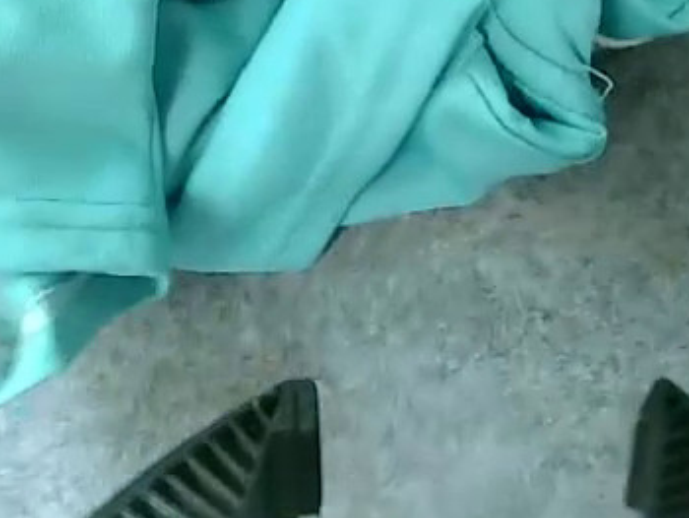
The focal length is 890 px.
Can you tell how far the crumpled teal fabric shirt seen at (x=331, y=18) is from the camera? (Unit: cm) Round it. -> It's 20 centimetres away.
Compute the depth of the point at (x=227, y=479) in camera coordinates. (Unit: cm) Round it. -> The camera is 11 centimetres from the point at (x=227, y=479).
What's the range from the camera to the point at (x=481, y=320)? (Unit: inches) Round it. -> It's about 9 inches away.
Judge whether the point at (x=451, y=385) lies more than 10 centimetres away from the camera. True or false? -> true
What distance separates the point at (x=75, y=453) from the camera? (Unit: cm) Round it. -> It's roughly 29 centimetres from the lens.
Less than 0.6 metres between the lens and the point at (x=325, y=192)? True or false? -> true
